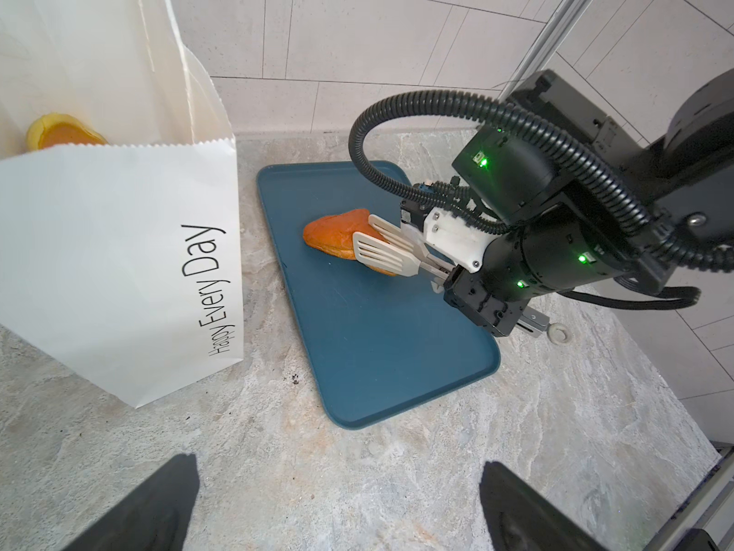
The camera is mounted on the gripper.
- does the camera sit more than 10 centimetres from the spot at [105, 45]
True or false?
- True.
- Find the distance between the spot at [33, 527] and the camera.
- Approximately 21.8 centimetres.
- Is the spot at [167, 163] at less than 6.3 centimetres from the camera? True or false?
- False.
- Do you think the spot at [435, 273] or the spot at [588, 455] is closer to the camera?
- The spot at [435, 273].
